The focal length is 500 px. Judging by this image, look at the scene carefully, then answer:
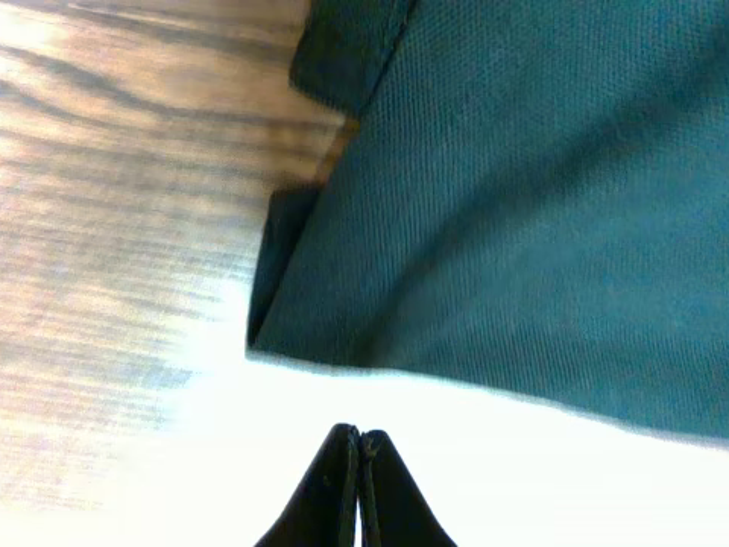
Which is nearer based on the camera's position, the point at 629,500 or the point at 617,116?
the point at 617,116

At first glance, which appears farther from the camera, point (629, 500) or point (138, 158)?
point (629, 500)

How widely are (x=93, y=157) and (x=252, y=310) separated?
0.044 m

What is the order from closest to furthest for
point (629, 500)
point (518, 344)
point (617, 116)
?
point (617, 116), point (518, 344), point (629, 500)

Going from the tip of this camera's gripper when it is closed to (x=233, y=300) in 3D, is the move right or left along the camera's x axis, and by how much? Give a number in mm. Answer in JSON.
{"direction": "left", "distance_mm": 28}

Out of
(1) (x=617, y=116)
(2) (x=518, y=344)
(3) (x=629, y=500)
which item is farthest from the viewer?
(3) (x=629, y=500)

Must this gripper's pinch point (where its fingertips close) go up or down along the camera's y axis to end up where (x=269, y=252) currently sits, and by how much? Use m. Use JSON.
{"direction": "up", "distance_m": 0.038}

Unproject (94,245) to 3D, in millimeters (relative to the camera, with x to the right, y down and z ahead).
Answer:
(-58, -6, 106)

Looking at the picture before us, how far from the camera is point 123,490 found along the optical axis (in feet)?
0.454

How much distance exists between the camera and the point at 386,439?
8.6 centimetres

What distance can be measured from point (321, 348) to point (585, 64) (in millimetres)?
76

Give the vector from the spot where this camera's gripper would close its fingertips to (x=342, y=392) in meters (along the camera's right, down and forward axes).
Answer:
(-0.004, -0.005, 0.027)

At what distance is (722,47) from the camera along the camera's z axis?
0.280ft

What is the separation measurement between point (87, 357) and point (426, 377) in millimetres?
82

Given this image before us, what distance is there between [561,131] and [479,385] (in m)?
0.058

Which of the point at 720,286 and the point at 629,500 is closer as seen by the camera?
the point at 720,286

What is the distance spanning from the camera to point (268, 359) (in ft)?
0.388

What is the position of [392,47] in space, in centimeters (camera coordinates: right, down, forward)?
(0.5, -4.0, 8.7)

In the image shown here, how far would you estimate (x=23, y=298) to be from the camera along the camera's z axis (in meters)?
0.112

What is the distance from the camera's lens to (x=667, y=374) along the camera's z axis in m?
0.114

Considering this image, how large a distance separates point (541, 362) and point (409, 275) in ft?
0.126

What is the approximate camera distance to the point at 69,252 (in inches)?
4.21

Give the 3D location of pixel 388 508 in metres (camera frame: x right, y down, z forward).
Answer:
(0.003, 0.030, 0.063)

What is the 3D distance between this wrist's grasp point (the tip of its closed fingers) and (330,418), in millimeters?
32

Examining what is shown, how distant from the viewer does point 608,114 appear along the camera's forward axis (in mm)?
91

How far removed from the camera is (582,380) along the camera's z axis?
114 millimetres

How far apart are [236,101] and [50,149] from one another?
3.9 cm
